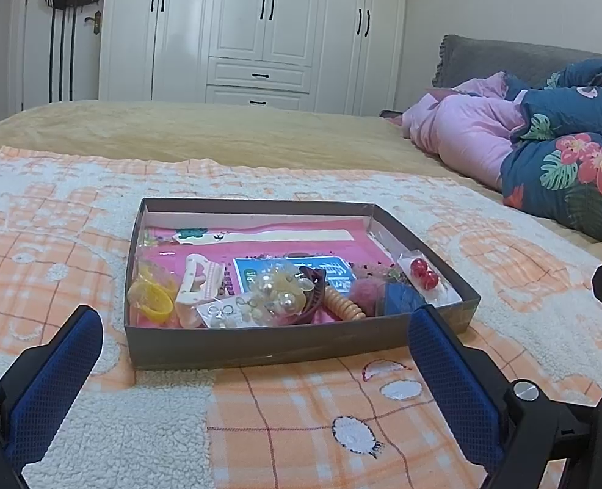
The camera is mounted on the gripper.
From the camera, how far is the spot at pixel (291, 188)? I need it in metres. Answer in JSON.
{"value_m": 0.605}
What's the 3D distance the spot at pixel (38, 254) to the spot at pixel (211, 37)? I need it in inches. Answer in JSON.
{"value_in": 100.1}
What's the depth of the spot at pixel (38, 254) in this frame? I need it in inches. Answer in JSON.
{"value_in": 12.3}
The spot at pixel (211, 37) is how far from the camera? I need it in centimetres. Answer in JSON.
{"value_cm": 234.0}
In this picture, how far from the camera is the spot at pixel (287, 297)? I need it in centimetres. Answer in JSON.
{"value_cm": 29.7}
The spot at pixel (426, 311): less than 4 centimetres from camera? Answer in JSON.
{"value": false}
